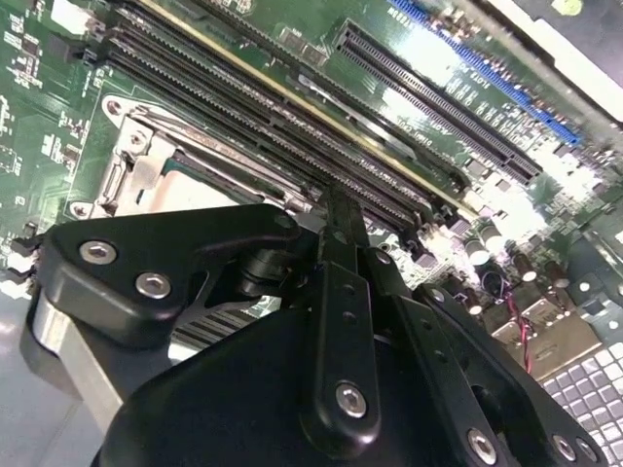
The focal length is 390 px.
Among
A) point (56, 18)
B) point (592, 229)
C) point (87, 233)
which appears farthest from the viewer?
point (592, 229)

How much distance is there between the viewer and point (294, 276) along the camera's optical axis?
0.114 metres

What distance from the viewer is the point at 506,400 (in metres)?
0.091

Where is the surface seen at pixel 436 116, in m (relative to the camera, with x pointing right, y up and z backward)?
(0.044, 0.041, -0.135)

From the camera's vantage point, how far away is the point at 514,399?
89mm

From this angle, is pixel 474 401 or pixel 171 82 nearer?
pixel 474 401

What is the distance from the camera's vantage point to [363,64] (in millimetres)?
126

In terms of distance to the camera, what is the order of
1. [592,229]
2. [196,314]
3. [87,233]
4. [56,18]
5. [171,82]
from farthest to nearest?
[592,229] → [171,82] → [56,18] → [196,314] → [87,233]

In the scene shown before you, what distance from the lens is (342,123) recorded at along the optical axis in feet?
0.473

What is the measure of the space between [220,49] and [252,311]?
5.17 inches

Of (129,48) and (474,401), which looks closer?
(474,401)

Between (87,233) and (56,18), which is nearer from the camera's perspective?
(87,233)

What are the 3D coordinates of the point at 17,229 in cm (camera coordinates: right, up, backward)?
(-14.3, 0.1, -18.6)

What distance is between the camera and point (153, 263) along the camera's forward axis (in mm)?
75

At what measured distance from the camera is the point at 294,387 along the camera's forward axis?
0.068 m

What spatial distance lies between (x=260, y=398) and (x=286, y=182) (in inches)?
4.30

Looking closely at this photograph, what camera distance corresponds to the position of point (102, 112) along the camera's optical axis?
15.0 cm

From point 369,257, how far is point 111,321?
7.9cm

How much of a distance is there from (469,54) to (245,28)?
0.248 feet

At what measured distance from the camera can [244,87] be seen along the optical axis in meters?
0.140

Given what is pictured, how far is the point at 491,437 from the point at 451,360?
1.8 cm

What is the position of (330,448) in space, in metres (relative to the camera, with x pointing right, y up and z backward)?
(0.003, -0.033, -0.059)
